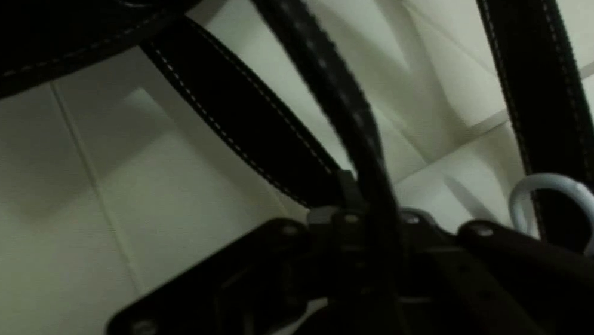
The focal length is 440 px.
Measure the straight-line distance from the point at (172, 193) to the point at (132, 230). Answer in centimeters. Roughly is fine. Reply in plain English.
The point at (172, 193) and the point at (132, 230) sit about 3 centimeters from each other.

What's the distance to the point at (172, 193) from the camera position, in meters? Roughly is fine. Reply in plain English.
The point at (172, 193) has a depth from the camera of 0.24 meters.

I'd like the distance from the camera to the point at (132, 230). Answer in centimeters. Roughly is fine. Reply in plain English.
The distance from the camera to the point at (132, 230) is 23 centimeters.

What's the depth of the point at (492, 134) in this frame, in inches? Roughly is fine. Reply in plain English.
The range from the camera to the point at (492, 134) is 11 inches.

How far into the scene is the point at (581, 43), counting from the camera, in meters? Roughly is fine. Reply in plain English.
The camera sees the point at (581, 43) at a depth of 0.32 meters.

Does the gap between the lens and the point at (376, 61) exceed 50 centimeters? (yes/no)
no

